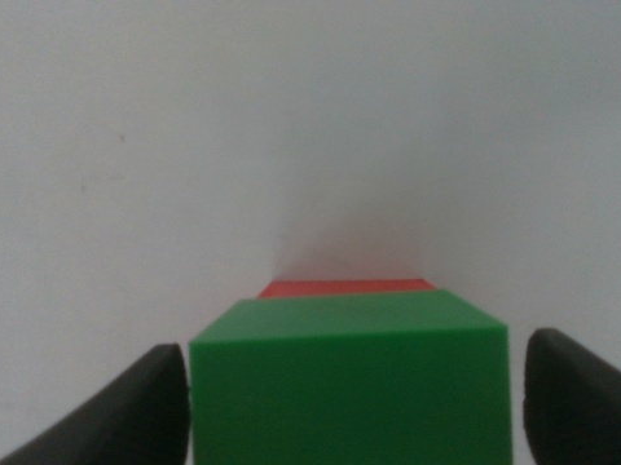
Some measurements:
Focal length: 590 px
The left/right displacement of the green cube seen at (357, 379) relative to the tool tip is 0.2 centimetres left.
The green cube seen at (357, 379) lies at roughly 8.9 centimetres from the camera.
